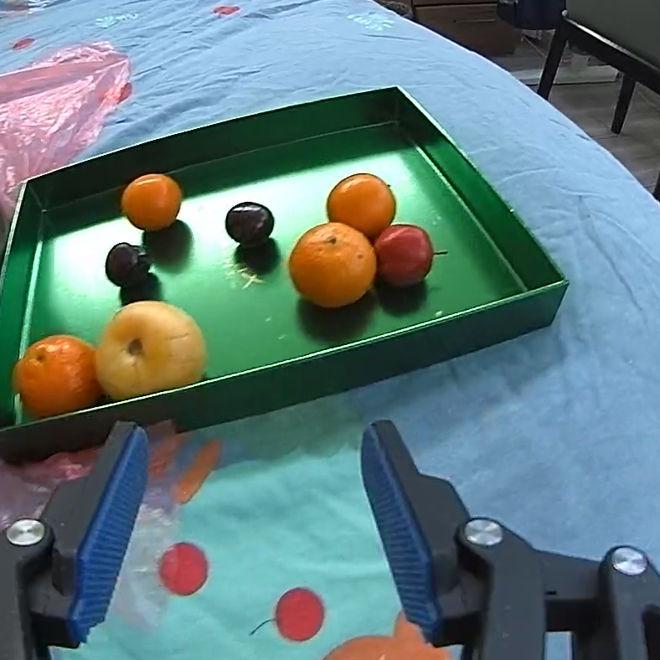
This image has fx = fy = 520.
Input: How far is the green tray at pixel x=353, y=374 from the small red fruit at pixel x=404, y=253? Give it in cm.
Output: About 7.0 cm.
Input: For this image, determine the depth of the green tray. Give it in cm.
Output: It's about 23.2 cm away.
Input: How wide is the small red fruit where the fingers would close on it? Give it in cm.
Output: It measures about 3.0 cm.
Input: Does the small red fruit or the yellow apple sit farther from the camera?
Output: I think the small red fruit.
